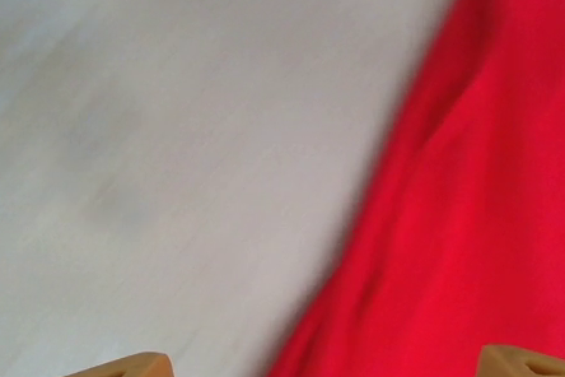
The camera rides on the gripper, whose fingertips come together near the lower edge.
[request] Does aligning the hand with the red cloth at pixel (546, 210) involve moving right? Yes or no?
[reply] yes
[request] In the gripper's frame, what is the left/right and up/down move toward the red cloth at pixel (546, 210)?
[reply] Right by 9.4 centimeters / down by 2.7 centimeters.
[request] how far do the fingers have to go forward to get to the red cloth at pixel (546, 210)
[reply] About 11.3 centimeters.
